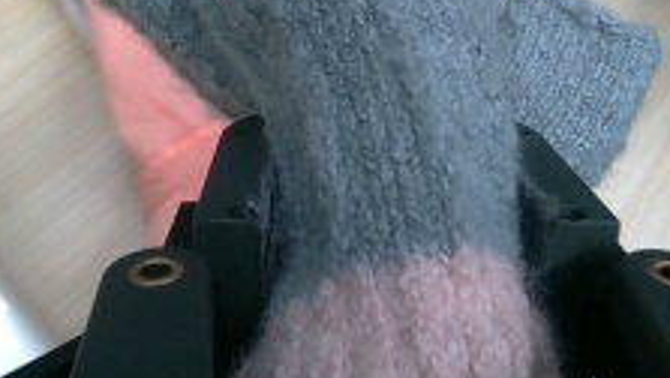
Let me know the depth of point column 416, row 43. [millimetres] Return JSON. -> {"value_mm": 85}
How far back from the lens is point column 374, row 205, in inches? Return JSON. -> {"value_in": 3.2}
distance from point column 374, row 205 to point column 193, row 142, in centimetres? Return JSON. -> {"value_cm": 19.8}
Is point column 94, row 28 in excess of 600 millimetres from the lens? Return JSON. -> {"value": false}
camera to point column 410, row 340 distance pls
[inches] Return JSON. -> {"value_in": 2.9}
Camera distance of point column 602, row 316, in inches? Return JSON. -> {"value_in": 3.2}
